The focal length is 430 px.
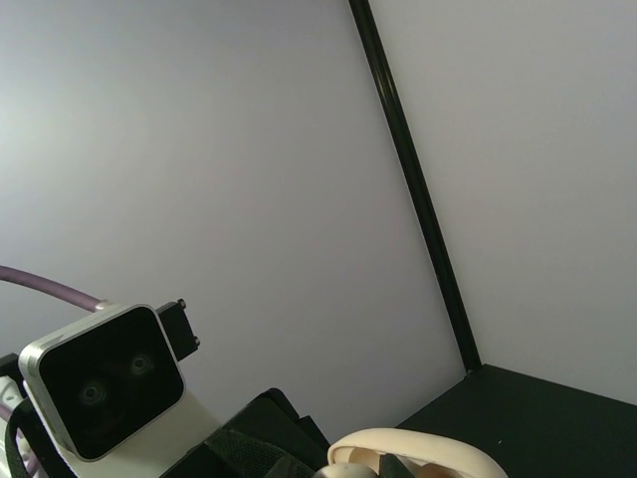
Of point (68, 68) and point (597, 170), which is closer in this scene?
point (597, 170)

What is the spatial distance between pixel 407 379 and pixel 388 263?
0.26 m

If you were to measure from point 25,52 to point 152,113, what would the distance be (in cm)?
19.3

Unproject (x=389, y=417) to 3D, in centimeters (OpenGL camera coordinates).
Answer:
(15.0, -37.6, -89.9)

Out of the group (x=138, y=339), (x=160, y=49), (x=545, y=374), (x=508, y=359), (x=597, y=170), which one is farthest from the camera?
(x=508, y=359)

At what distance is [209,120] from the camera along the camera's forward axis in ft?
2.52

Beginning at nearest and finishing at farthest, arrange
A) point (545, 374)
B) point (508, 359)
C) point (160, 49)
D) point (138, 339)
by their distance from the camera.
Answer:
point (138, 339)
point (160, 49)
point (545, 374)
point (508, 359)

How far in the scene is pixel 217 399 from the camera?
753 mm

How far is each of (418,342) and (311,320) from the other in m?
0.27

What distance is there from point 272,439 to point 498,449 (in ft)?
2.23

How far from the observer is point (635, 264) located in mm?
621

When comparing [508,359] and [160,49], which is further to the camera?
[508,359]

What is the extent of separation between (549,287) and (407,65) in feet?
1.69

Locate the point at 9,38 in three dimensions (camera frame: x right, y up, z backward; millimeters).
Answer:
(-460, 299, -645)

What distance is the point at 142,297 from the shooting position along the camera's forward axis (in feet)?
2.33

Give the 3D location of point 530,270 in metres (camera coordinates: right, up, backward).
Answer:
(0.392, -0.058, -0.784)

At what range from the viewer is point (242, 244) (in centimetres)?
78.5

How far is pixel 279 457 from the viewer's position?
0.14 meters

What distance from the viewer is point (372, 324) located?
35.30 inches

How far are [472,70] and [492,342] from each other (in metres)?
0.57

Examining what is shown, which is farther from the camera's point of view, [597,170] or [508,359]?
[508,359]

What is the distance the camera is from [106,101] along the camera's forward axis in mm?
698

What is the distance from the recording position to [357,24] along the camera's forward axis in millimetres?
923
